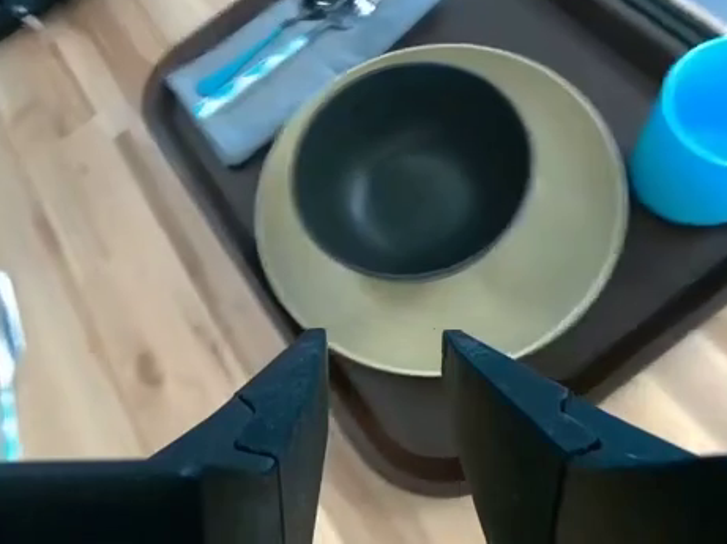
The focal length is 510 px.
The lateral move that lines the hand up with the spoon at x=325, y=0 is 29 millimetres to the left.
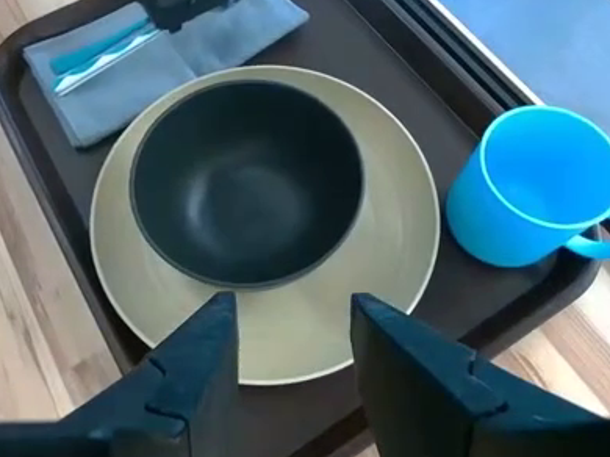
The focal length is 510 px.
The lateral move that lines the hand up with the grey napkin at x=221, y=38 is 42 millimetres to the left.
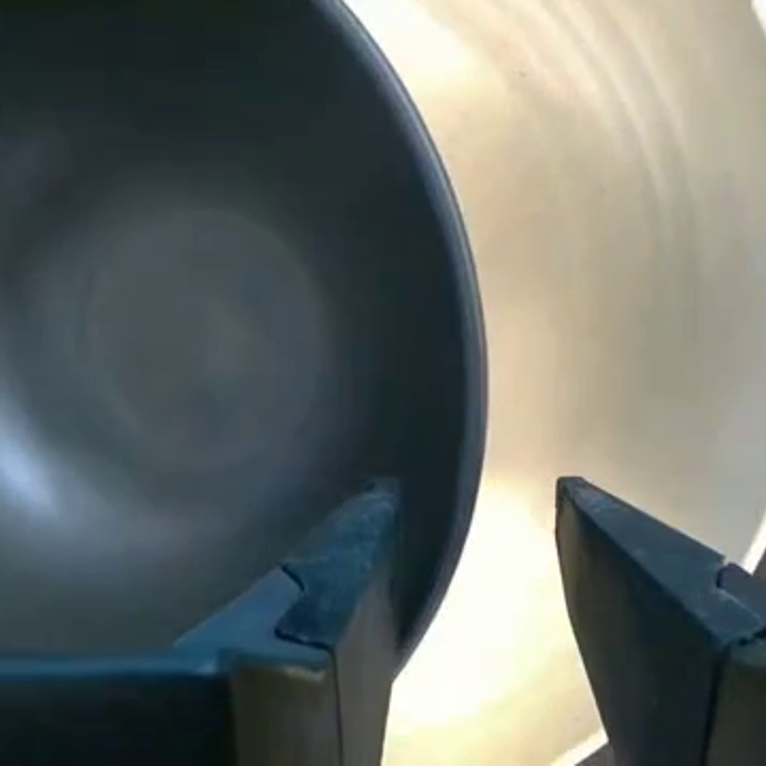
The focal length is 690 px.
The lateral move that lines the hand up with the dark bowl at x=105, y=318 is 84 millimetres to the left.
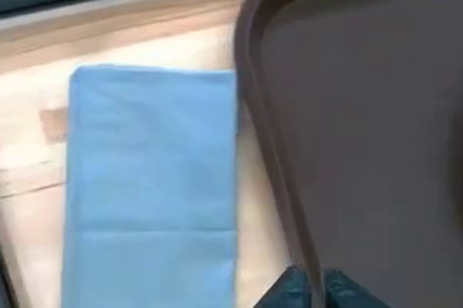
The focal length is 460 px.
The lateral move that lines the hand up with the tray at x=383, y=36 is 72 millimetres to the right.
